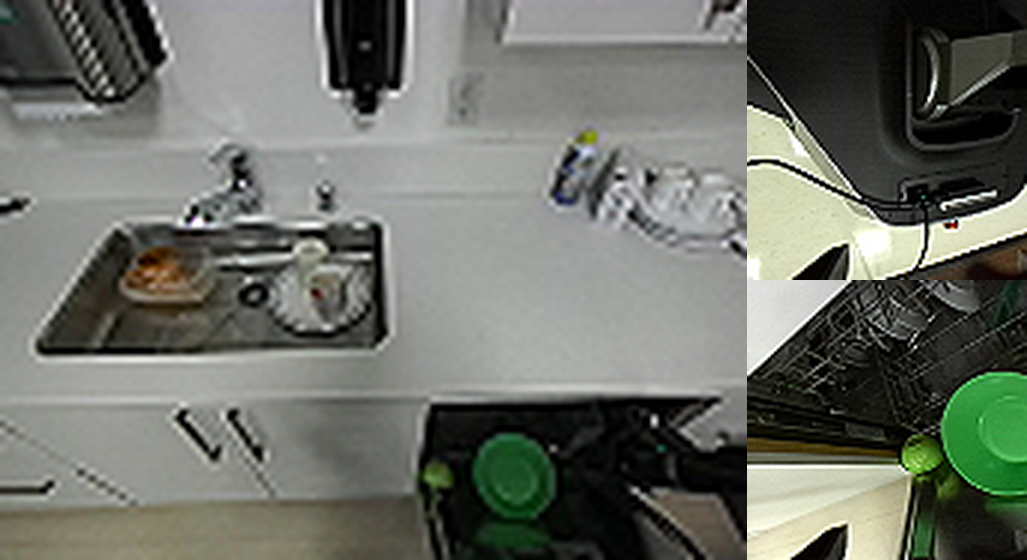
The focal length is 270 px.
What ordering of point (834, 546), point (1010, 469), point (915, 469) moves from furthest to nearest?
point (915, 469)
point (1010, 469)
point (834, 546)

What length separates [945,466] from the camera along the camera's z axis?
592 mm

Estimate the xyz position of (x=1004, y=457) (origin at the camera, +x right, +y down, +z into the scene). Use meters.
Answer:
(0.228, 0.072, 0.515)

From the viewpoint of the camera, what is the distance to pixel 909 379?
0.742 meters

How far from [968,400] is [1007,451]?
12.4 centimetres

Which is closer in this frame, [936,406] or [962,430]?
[962,430]

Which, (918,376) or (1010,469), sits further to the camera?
(918,376)

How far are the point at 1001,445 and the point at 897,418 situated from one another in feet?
0.853

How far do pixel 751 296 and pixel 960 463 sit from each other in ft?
1.524

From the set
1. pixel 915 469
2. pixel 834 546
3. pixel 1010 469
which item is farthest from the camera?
pixel 915 469

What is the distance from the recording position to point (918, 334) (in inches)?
28.57

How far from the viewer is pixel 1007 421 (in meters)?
0.517

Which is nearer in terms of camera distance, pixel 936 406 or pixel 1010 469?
pixel 1010 469

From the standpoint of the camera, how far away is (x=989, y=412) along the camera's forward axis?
0.535 meters

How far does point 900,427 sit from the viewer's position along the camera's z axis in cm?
69.5

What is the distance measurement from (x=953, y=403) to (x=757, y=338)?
41.9cm

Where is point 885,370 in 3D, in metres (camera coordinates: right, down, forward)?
(-0.003, -0.136, 0.745)

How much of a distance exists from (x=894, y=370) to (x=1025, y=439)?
39.2cm

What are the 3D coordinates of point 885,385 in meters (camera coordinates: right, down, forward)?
(-0.003, -0.091, 0.716)

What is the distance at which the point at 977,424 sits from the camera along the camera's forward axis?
543 mm

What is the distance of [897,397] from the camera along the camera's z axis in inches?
28.36

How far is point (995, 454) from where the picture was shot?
525mm

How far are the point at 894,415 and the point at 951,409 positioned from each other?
208 mm
